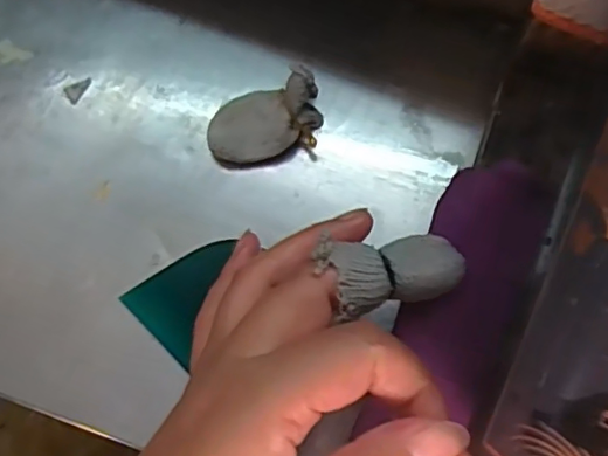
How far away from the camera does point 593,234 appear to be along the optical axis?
0.581 ft

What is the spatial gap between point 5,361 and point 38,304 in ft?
0.089

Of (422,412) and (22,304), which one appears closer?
(422,412)

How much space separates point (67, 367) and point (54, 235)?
59 mm

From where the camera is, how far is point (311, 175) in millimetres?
305

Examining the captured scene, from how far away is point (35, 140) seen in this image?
12.46 inches

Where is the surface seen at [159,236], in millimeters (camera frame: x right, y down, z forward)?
(-64, 4, 299)

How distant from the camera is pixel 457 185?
264 millimetres

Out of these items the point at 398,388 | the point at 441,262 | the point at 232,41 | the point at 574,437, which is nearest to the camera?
the point at 574,437

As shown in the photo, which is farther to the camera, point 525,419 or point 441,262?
point 441,262

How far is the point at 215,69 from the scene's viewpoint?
32.1cm

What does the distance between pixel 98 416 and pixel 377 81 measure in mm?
197

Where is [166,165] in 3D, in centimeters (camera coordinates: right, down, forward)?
(-6.3, -2.9, 31.0)

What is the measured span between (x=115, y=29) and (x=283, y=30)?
0.083 meters

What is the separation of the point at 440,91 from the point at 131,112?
5.77 inches

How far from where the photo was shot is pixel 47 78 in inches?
12.78

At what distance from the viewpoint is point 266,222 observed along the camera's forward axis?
297 millimetres

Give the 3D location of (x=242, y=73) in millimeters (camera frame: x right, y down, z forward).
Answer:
(-29, -75, 321)

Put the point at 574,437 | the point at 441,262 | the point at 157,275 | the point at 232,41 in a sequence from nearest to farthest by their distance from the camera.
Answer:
1. the point at 574,437
2. the point at 441,262
3. the point at 157,275
4. the point at 232,41

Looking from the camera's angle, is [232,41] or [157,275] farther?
[232,41]

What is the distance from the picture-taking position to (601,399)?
0.167 meters

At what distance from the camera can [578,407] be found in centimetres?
17.0

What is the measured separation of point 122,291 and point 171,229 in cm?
3.4
